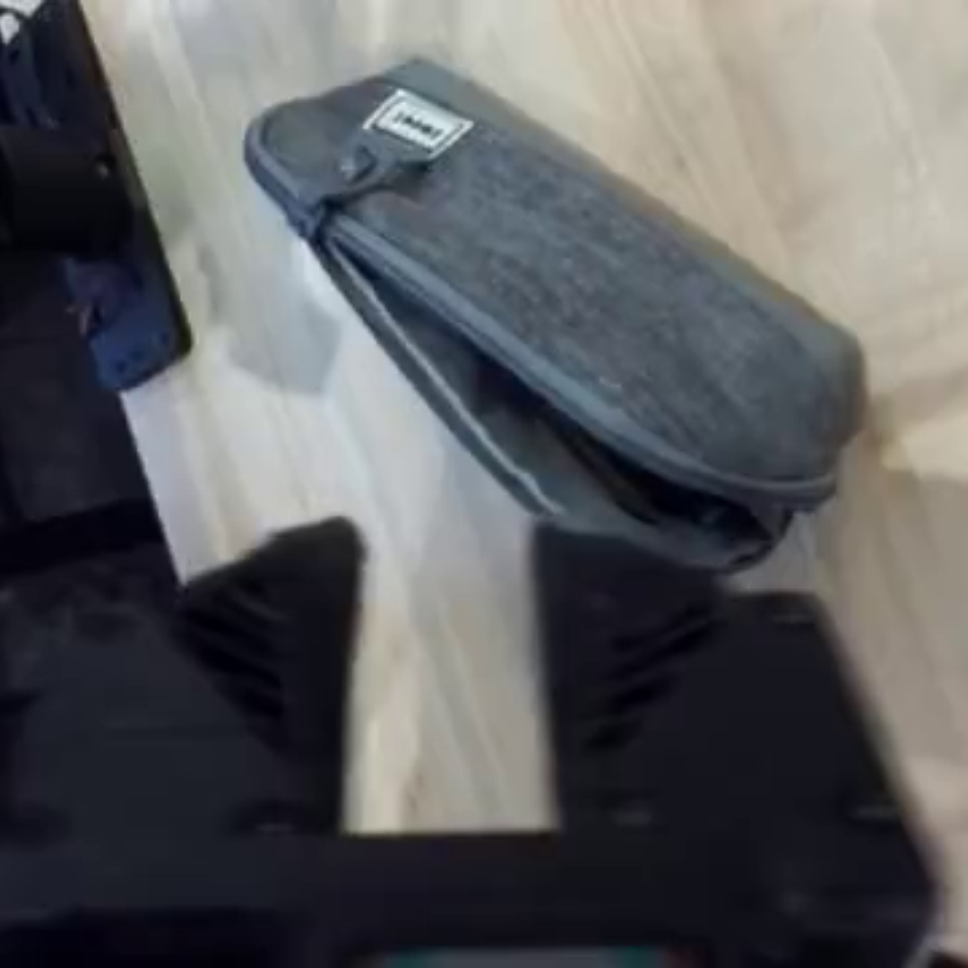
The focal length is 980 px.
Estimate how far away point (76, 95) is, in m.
0.504
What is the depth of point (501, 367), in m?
0.291
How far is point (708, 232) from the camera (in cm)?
33.3
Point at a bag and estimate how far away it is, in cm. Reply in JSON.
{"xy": [638, 380], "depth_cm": 26.4}
